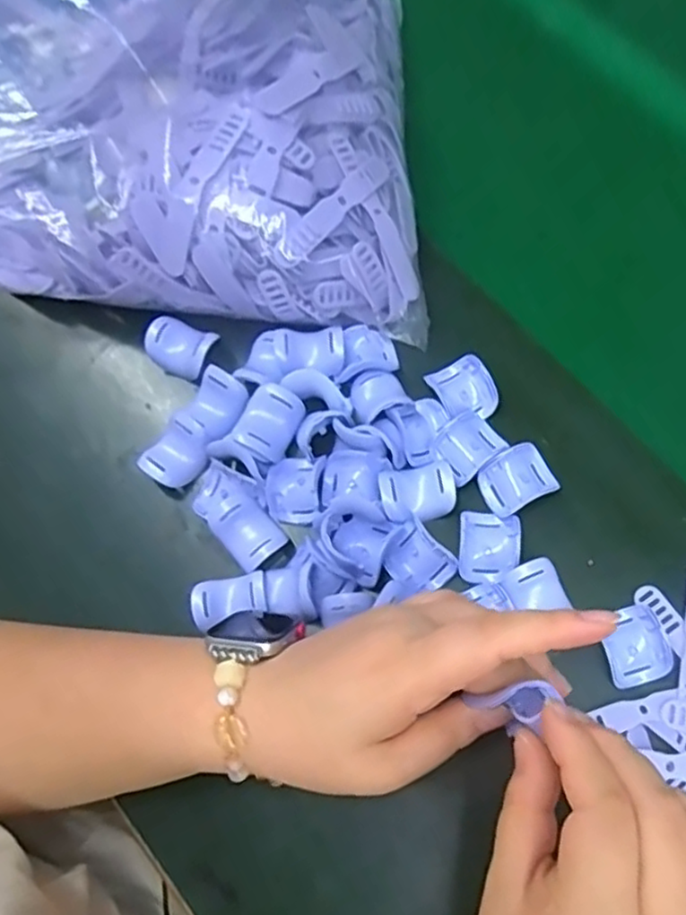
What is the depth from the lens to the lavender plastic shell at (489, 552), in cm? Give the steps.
Edges: (476, 511), (476, 584)
Physical size parallel to the image plane ≈ 3.8 cm
Size in the image = 584 − 511 = 73 px
Focal length ≈ 690 px
Depth = focal length × physical size / size in the image = 690 × 3.8 / 73 = 35.9 cm
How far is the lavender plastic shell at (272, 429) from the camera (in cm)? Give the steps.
Edges: (289, 390), (245, 465)
Physical size parallel to the image plane ≈ 4.7 cm
Size in the image = √((289 − 245)² + (465 − 390)²) = 87 px
Depth = focal length × physical size / size in the image = 690 × 4.7 / 87 = 37.3 cm
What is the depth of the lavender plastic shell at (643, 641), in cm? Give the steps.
Edges: (623, 608), (649, 684)
Physical size parallel to the image plane ≈ 4.0 cm
Size in the image = √((649 − 623)² + (684 − 608)²) = 80 px
Depth = focal length × physical size / size in the image = 690 × 4.0 / 80 = 34.5 cm
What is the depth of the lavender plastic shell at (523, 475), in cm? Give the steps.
Edges: (482, 497), (546, 462)
Physical size parallel to the image plane ≈ 3.9 cm
Size in the image = √((546 − 482)² + (497 − 462)²) = 73 px
Depth = focal length × physical size / size in the image = 690 × 3.9 / 73 = 36.9 cm
